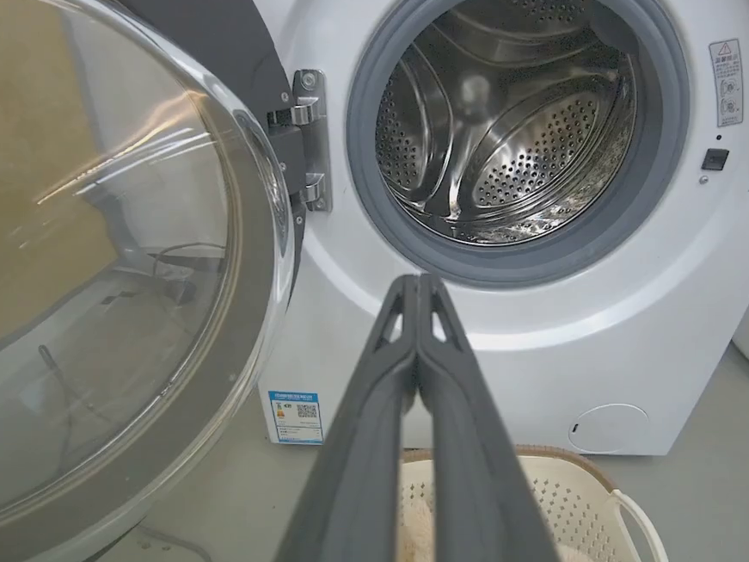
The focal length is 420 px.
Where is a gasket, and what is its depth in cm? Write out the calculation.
Location: (371, 179)
Edges: (346, 125), (687, 125)
Span in the image = 687 - 346 = 341 px
True span ≈ 33.7 cm
Distance from the camera = focal length × true span / span in the image = 420 × 33.7 / 341 = 41.5 cm
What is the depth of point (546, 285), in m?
0.50
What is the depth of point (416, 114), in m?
0.76
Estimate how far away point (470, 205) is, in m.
0.84
